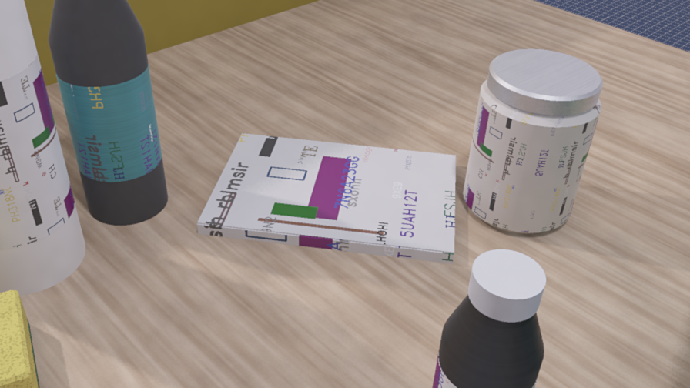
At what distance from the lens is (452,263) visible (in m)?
0.488

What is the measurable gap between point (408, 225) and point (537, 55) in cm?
15.6

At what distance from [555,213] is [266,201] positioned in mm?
216

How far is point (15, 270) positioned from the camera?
436 millimetres

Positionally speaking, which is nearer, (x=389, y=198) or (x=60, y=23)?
(x=60, y=23)

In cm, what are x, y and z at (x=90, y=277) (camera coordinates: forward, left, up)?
(46.4, 17.3, -5.7)

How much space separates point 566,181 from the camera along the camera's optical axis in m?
0.488

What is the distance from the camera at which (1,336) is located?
38.1cm

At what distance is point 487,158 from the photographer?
1.620 ft

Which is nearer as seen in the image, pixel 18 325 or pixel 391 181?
pixel 18 325

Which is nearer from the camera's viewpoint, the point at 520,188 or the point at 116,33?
the point at 116,33

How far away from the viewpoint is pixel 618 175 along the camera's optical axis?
58.7cm

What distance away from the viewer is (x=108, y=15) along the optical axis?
16.80 inches

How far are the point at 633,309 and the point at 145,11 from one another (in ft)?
1.808

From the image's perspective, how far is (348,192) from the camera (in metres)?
0.535

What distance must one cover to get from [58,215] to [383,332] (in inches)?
8.70

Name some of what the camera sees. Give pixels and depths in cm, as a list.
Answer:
- book [336,198]: 52.9 cm
- jar [531,139]: 46.4 cm
- bottle [494,326]: 28.2 cm

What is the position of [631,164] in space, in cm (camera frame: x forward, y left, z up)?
(60.1, -25.1, 2.6)
